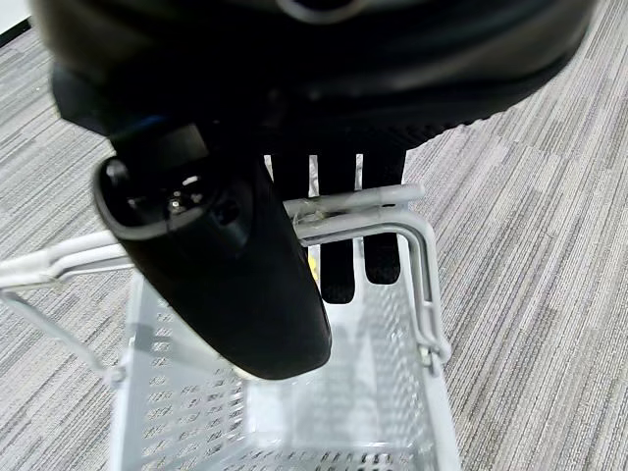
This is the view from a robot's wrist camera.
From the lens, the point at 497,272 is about 62.1 cm away.
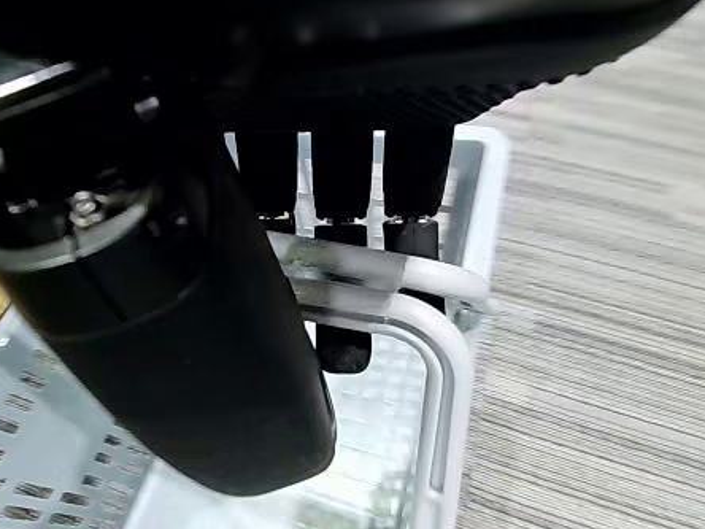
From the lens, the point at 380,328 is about 11.0 cm away.
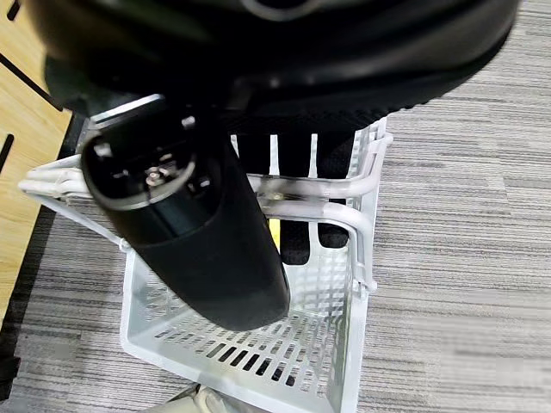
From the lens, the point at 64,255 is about 59.7 cm away.
